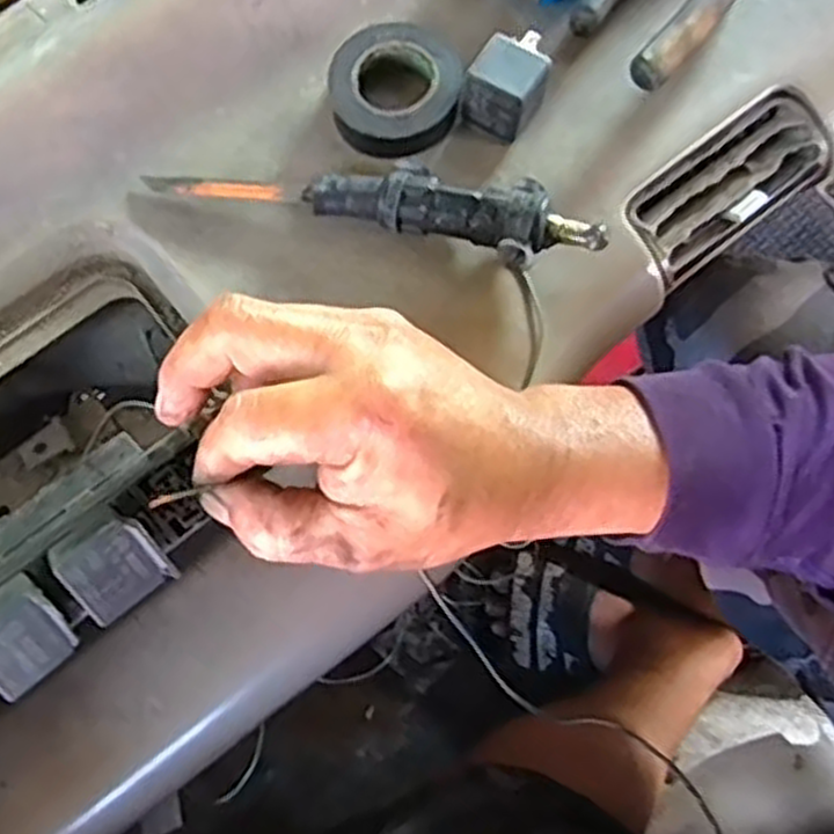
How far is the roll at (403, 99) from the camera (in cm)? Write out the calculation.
Edges: (327, 83), (463, 83)
True size ≈ 6.1 cm
Size in the image = 463 - 327 = 136 px
Focal length ≈ 920 px
Depth = focal length * true size / size in the image = 920 * 6.1 / 136 = 41.3 cm
